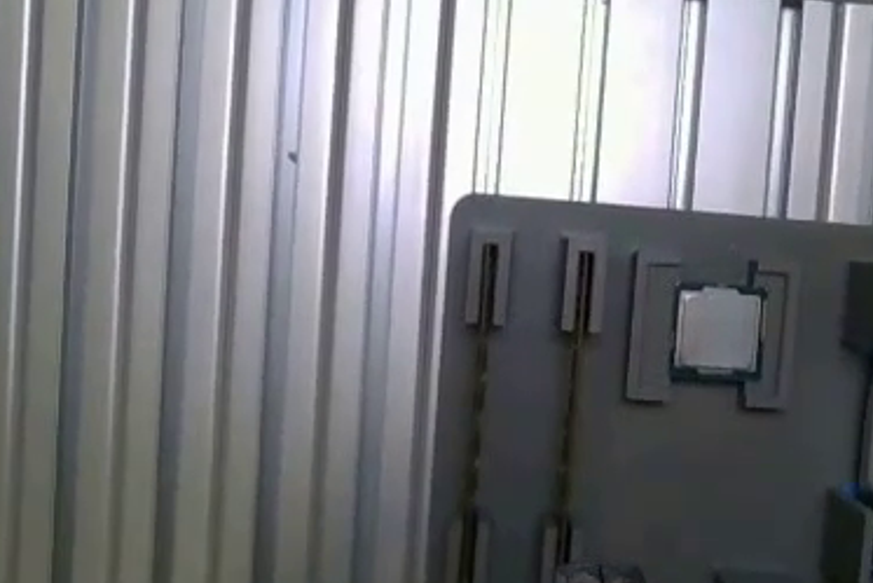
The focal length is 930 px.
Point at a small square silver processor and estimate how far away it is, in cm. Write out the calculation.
Location: (722, 319)
Endpoints: (715, 374), (721, 286)
Span in the image = sqrt((721 - 715)^2 + (374 - 286)^2) = 88 px
Actual span ≈ 3.4 cm
Depth = focal length * actual span / span in the image = 930 * 3.4 / 88 = 35.9 cm
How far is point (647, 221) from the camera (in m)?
0.365
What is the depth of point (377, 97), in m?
0.365
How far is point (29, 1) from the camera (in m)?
0.356
